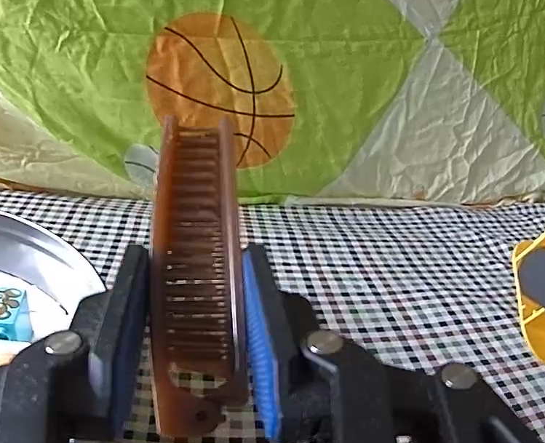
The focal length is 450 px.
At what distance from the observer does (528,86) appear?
51.2 cm

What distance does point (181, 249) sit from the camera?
116 mm

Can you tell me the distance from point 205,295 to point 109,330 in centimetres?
3.3

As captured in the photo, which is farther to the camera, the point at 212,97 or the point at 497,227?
the point at 497,227

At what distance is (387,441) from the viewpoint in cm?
6.2

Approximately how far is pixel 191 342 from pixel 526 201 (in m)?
0.61

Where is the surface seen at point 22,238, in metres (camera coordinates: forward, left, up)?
(0.250, 0.156, -0.015)

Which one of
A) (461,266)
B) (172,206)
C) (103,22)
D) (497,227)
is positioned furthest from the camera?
(497,227)

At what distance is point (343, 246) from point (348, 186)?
103mm

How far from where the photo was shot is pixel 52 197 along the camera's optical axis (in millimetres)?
438

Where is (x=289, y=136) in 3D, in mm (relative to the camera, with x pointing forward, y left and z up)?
(459, -18, 88)

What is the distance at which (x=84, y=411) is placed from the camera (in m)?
0.07

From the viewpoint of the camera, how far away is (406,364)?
280mm

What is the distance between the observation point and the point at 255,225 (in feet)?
1.50

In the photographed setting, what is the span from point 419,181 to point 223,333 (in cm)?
46.7

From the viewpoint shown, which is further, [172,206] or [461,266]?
[461,266]

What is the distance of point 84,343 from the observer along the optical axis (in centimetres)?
7.8

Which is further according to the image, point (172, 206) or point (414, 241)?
point (414, 241)

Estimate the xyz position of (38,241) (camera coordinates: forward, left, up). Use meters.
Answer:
(0.246, 0.141, -0.016)

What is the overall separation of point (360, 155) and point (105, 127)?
0.28 m

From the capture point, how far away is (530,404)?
23.9 cm

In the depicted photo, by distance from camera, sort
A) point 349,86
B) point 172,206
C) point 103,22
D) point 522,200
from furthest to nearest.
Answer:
point 522,200, point 349,86, point 103,22, point 172,206

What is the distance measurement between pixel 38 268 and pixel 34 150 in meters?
0.22
